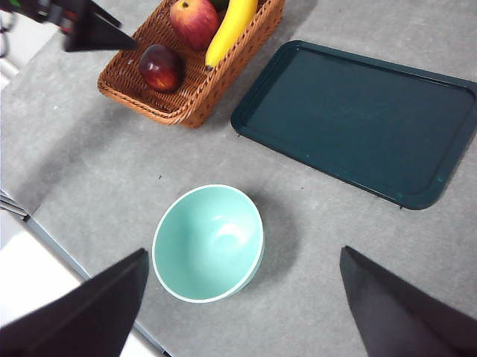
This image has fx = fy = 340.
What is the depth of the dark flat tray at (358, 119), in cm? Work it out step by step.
Actual span ~ 27.1 cm
Opposite edges: (264, 68), (463, 155)
Span in the image = sqrt((463 - 264)**2 + (155 - 68)**2) = 217 px
Depth = focal length * actual span / span in the image = 340 * 27.1 / 217 = 42.5 cm
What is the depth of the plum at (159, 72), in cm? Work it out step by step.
Actual span ~ 6.3 cm
Opposite edges: (150, 87), (173, 50)
Span in the image = sqrt((173 - 150)**2 + (87 - 50)**2) = 44 px
Depth = focal length * actual span / span in the image = 340 * 6.3 / 44 = 48.7 cm
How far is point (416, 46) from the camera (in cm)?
42.0
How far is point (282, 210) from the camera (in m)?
0.382
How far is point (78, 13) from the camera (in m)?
0.373
